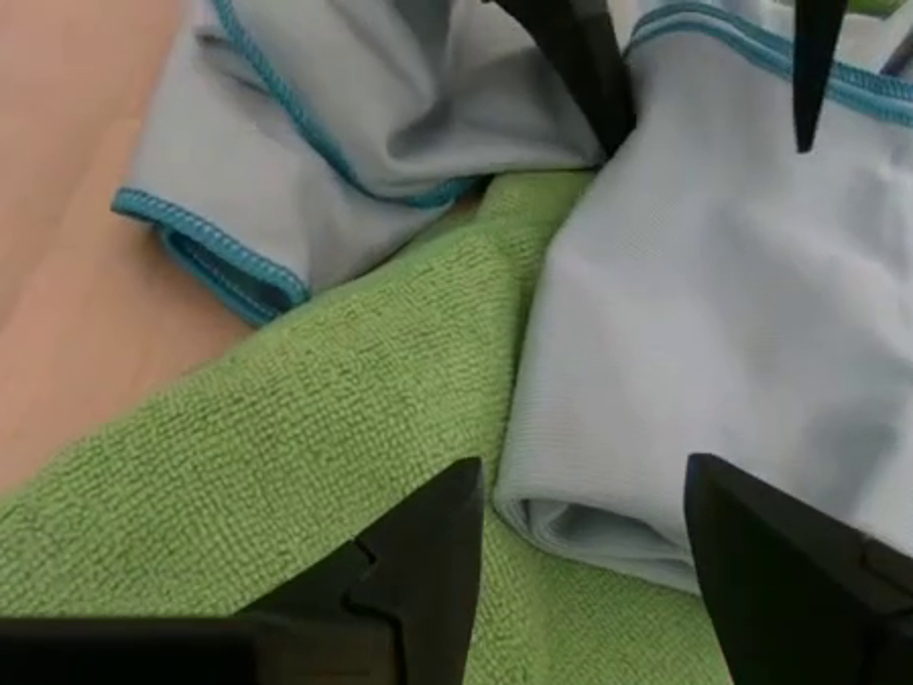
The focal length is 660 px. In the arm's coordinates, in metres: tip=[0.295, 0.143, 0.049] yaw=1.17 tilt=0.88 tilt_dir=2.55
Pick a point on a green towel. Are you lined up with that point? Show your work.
Green towel: pixel (198, 501)
Where the gripper would land, going straight down: (520, 549)
Offset right in the picture ~ -0.068 m
Offset up in the picture ~ 0.004 m
Picture right, in the arm's axes = (cos(yaw), sin(yaw)) = (cos(1.17), sin(1.17)) = (0.390, 0.921)
Picture up, in the arm's axes = (-sin(yaw), cos(yaw)) = (-0.921, 0.390)
Move = offset right * picture right + offset up * picture up = -0.068 * (0.390, 0.921) + 0.004 * (-0.921, 0.390) = (-0.030, -0.061) m
Goal = tip + move = (0.295, 0.143) + (-0.030, -0.061) = (0.265, 0.082) m
Length of the move = sqrt((-0.030)**2 + (-0.061)**2) = 0.068 m
Lined up (within 0.02 m)? 0.068 >= 0.02, so no
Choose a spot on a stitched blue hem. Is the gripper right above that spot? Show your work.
Stitched blue hem: pixel (450, 190)
Where the gripper would land, going straight down: (520, 549)
Offset right in the picture ~ -0.021 m
Offset up in the picture ~ 0.107 m
Picture right, in the arm's axes = (cos(yaw), sin(yaw)) = (cos(1.17), sin(1.17)) = (0.390, 0.921)
Picture up, in the arm's axes = (-sin(yaw), cos(yaw)) = (-0.921, 0.390)
Move = offset right * picture right + offset up * picture up = -0.021 * (0.390, 0.921) + 0.107 * (-0.921, 0.390) = (-0.107, 0.022) m
Goal = tip + move = (0.295, 0.143) + (-0.107, 0.022) = (0.188, 0.165) m
Length of the move = sqrt((-0.107)**2 + 0.022**2) = 0.109 m
Lined up (within 0.02 m)? 0.109 >= 0.02, so no
